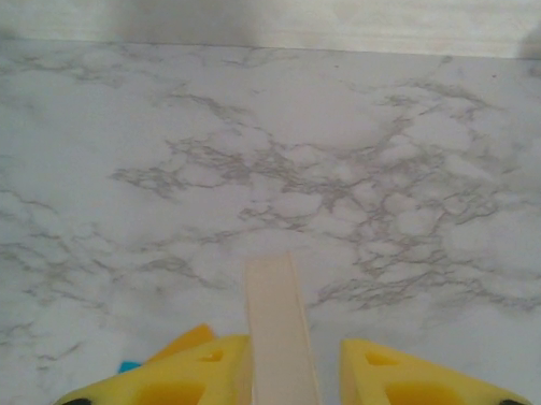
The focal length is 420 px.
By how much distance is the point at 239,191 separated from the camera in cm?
35.0

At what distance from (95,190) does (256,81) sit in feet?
0.590

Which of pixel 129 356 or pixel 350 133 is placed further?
pixel 350 133

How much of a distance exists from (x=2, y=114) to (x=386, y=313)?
0.385 meters

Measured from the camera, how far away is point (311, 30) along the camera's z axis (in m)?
0.416

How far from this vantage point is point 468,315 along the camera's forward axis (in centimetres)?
29.0

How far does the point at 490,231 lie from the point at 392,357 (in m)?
0.284

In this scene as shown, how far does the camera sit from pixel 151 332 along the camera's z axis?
0.295m

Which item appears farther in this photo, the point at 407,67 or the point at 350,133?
the point at 407,67

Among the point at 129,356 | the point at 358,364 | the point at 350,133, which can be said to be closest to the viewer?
the point at 358,364

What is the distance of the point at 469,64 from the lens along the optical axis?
1.361 feet

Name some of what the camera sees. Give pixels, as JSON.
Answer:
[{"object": "orange scrap", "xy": [189, 341]}, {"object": "blue scrap", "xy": [129, 366]}]

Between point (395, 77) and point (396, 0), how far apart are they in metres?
0.071

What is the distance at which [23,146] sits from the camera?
0.384 m

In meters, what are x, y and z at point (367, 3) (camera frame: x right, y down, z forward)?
(0.090, -0.185, 0.383)

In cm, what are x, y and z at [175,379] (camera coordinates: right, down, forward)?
(-1.6, 3.0, 7.2)

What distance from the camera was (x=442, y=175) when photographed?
0.349 m

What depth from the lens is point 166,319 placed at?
0.982 feet
